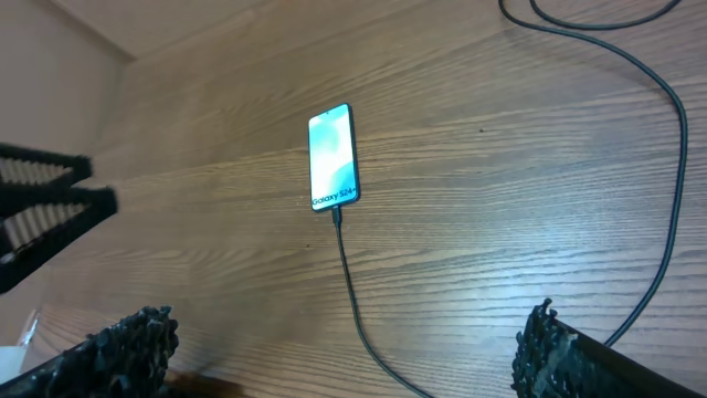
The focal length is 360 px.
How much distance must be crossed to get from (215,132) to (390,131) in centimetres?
37.8

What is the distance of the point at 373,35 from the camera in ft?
1.865

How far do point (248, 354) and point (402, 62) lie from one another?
0.470 metres

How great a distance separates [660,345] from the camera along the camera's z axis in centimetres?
29.3

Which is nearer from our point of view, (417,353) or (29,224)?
(29,224)

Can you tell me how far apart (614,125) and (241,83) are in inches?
24.25

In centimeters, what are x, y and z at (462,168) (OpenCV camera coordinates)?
(13.3, -3.4, 42.6)

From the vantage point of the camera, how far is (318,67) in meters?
0.609

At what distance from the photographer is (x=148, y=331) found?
0.084 m

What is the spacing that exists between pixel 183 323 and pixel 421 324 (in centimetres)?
39.9

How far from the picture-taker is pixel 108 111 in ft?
3.235

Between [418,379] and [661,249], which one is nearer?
[661,249]

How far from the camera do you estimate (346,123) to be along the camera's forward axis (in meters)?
0.525

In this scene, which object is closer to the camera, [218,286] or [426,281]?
[426,281]

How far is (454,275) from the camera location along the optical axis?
39.2 cm

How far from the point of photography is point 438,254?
0.408 m

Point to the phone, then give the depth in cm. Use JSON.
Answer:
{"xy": [334, 155], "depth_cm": 51.9}

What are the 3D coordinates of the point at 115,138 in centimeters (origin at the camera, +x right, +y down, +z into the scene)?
(-60.0, -15.0, 90.9)
